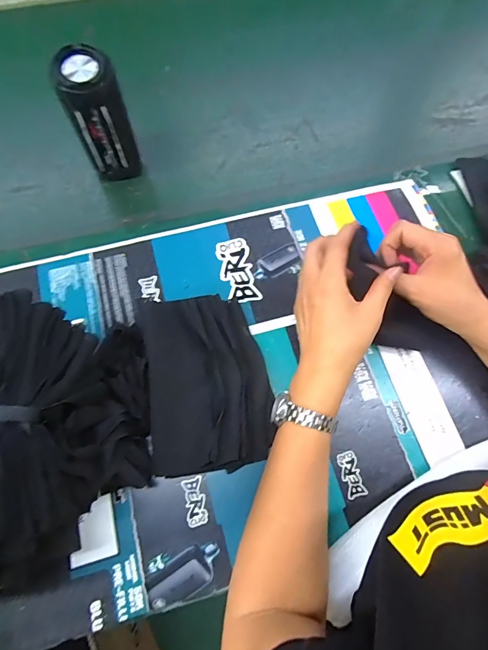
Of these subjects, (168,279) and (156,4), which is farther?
(156,4)

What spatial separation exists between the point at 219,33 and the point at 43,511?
68.9 centimetres

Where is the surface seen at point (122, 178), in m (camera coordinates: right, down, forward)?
(-0.161, -0.194, 0.483)

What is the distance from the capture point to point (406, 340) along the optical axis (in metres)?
0.395

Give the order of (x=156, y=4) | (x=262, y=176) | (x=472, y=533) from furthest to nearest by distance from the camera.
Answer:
(x=156, y=4)
(x=262, y=176)
(x=472, y=533)

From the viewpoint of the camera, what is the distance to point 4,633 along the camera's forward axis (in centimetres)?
30.6

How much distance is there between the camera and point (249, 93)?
550mm

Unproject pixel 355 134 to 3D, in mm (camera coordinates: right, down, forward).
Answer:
(162, -279, 535)

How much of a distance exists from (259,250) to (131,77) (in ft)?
1.156

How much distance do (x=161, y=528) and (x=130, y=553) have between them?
0.033 meters

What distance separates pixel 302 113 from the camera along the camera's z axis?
0.541 m

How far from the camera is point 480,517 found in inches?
8.23

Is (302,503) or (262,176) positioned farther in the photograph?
(262,176)

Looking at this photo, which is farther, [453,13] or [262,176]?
[453,13]

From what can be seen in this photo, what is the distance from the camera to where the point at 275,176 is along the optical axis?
486 millimetres

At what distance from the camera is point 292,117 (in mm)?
537

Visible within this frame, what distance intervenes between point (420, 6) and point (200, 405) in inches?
31.52

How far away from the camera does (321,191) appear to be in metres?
0.482

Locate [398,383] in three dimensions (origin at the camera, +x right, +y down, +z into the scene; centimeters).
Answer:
(16.6, 6.3, 39.4)

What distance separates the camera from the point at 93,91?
0.367 m

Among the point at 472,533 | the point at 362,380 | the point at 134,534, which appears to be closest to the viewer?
the point at 472,533

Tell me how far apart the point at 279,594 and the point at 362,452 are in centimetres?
15.1

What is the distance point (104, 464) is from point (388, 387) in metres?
0.287
